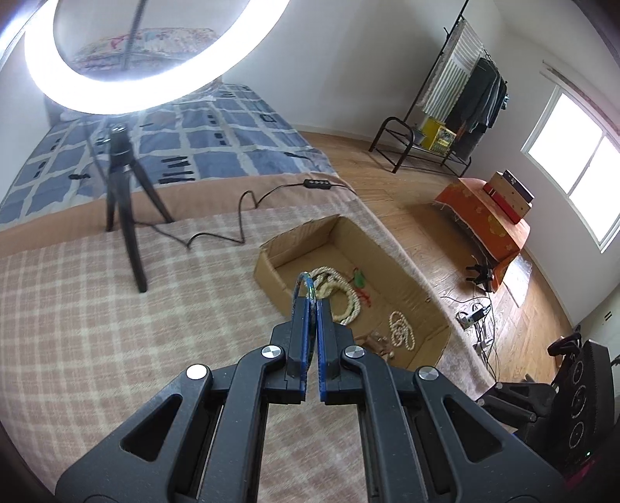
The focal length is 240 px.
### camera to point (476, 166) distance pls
It's 2.37 m away.

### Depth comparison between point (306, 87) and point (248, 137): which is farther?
Farther: point (306, 87)

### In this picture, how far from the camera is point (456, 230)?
Estimated at 1.47 m.

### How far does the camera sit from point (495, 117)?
Around 1.54 m.

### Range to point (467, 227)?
I'd say 1.40 m.

